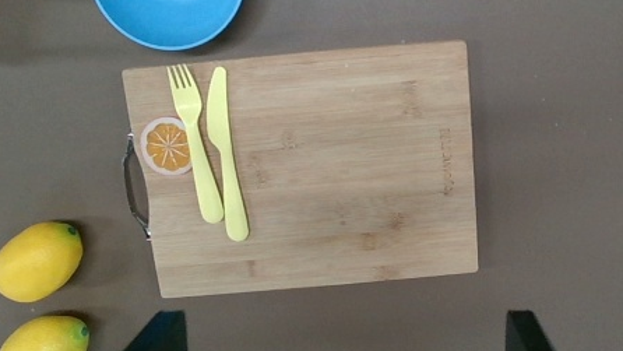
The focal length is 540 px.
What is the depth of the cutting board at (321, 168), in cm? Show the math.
Real size ≈ 32.4 cm
Opposite edges: (146, 183), (471, 156)
Size in pixels = sqrt((471 - 146)^2 + (183 - 156)^2) = 326 px
Distance from the camera = focal length * real size / size in pixels = 540 * 32.4 / 326 = 53.7 cm
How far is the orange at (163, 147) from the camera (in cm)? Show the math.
Real size ≈ 5.5 cm
Opposite edges: (161, 117), (166, 173)
Size in pixels = sqrt((166 - 161)^2 + (173 - 117)^2) = 56 px
Distance from the camera = focal length * real size / size in pixels = 540 * 5.5 / 56 = 53.0 cm
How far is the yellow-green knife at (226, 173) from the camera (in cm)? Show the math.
Real size ≈ 16.7 cm
Opposite edges: (212, 73), (236, 239)
Size in pixels = sqrt((236 - 212)^2 + (239 - 73)^2) = 168 px
Distance from the camera = focal length * real size / size in pixels = 540 * 16.7 / 168 = 53.7 cm
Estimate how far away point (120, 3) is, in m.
0.481
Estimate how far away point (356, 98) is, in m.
0.524
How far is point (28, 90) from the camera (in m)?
0.528
